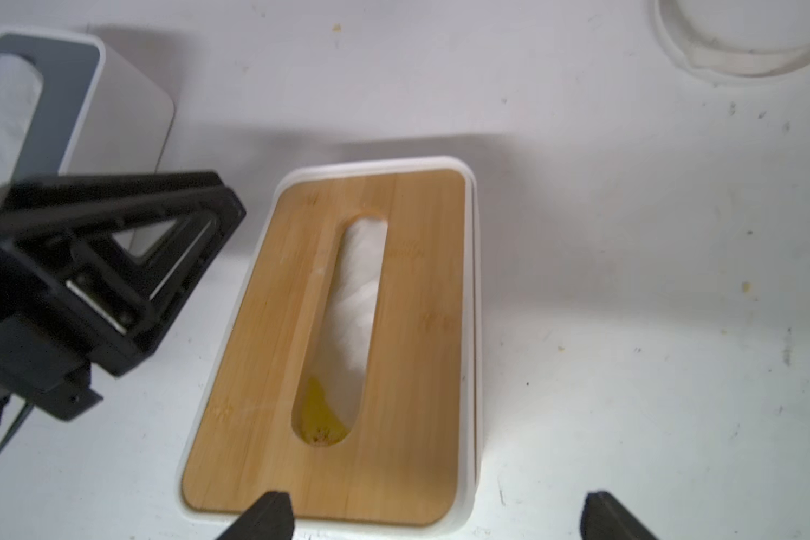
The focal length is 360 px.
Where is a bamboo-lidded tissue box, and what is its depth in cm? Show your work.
Position in the image: (310, 351)
Edges: (326, 520), (353, 164)
Apparent size = sqrt((353 - 326)^2 + (520 - 164)^2) = 357 px
True size: about 15.3 cm
Depth = focal length * true size / apparent size = 360 * 15.3 / 357 = 15.4 cm
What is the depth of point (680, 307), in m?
0.232
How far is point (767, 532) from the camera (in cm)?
20.8
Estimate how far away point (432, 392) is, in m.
0.151
